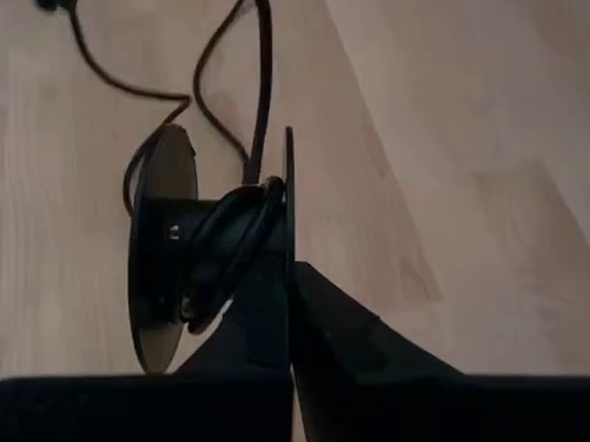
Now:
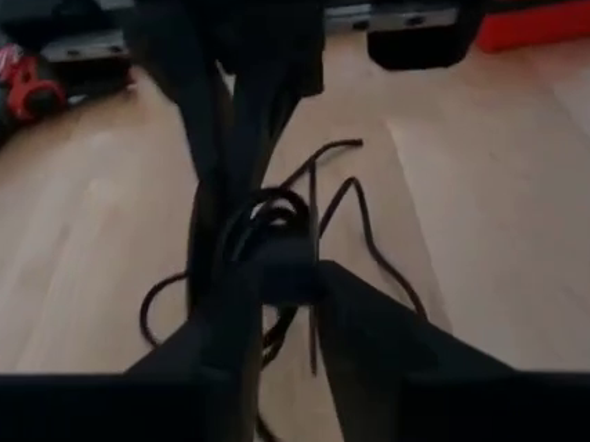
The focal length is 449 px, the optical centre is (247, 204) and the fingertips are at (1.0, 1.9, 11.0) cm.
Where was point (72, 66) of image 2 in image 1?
out of view
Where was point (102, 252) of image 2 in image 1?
[51, 131]
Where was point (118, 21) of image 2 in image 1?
out of view
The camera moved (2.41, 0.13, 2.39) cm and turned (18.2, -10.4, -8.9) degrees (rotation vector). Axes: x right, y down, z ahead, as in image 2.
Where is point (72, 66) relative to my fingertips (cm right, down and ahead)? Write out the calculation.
Match in image 1: out of view, so can't triangulate
Depth ≈ 20.7 cm
Right of the camera = (x − centre x) × depth / focal length = (72 − 247) × 20.7 / 449 = -8.1 cm
Down from the camera = (y − centre y) × depth / focal length = (66 − 204) × 20.7 / 449 = -6.4 cm
From the fingertips = (right, down, depth) − fingertips = (-8.1, -6.4, 20.7) − (1.0, 1.9, 11.0) = (-9.1, -8.3, 9.7) cm
Between the fingers? no
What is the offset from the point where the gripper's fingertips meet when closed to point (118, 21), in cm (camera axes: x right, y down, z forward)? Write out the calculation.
Match in image 1: out of view, so can't triangulate
Depth ≈ 17.9 cm
Right of the camera = (x − centre x) × depth / focal length = (118 − 247) × 17.9 / 449 = -5.1 cm
Down from the camera = (y − centre y) × depth / focal length = (21 − 204) × 17.9 / 449 = -7.3 cm
From the fingertips = (right, down, depth) − fingertips = (-5.1, -7.3, 17.9) − (1.0, 1.9, 11.0) = (-6.1, -9.2, 6.9) cm
Between the fingers? no
